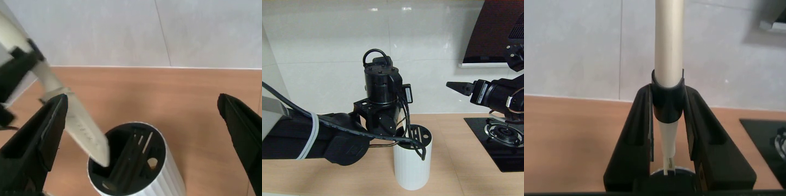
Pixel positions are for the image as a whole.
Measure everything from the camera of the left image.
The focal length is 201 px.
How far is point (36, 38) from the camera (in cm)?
101.7
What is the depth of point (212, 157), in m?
0.475
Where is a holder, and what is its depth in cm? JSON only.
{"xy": [139, 174], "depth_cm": 32.6}
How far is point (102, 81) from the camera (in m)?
0.920
